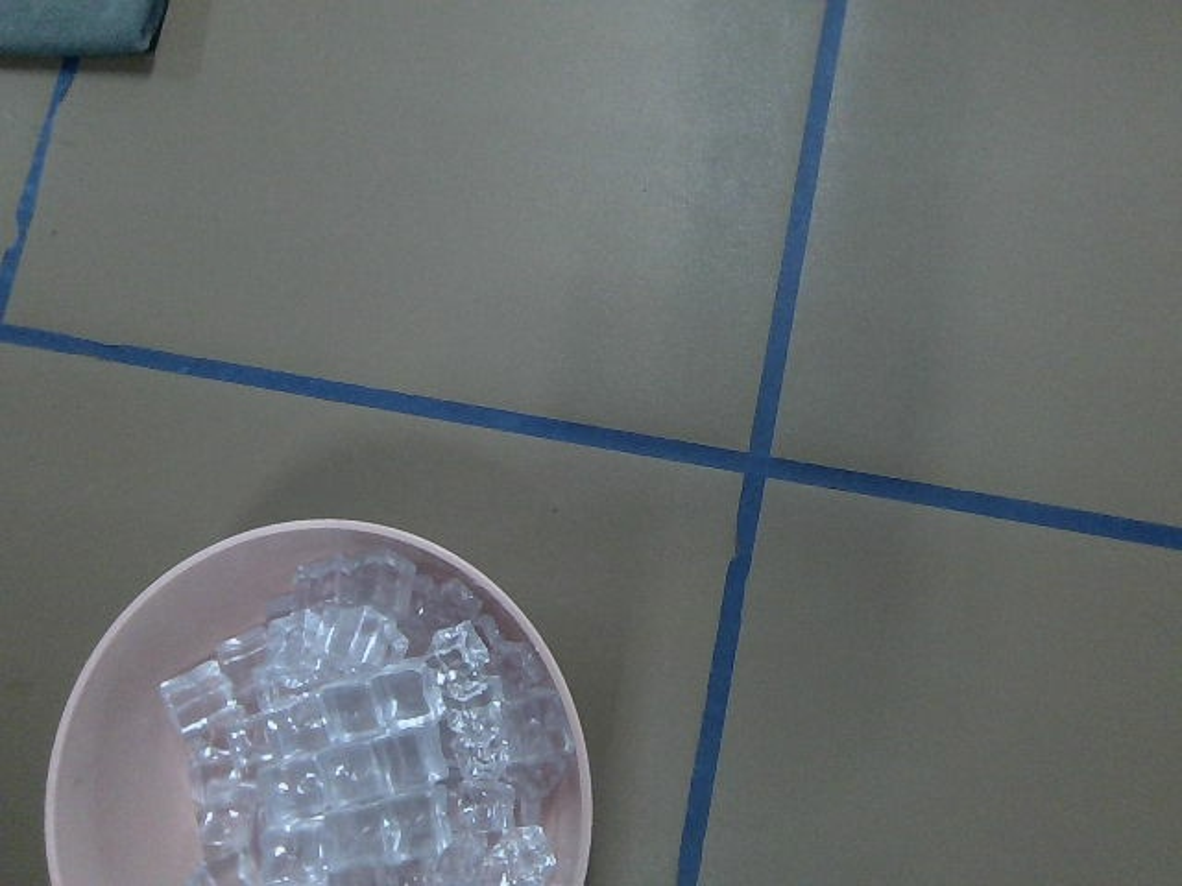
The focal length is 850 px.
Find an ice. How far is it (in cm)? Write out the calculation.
Location: (409, 696)
Endpoints: (397, 665), (417, 725)
Size in the image = sqrt((417 - 397)**2 + (725 - 665)**2) = 63 px
Actual size ~ 2.6 cm
Distance from the camera = focal length * actual size / size in the image = 850 * 2.6 / 63 = 35.1 cm
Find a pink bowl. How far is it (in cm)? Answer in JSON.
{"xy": [120, 829], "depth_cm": 33.8}
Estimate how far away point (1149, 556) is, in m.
0.380
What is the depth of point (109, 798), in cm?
33.6
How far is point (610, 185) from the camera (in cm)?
42.8
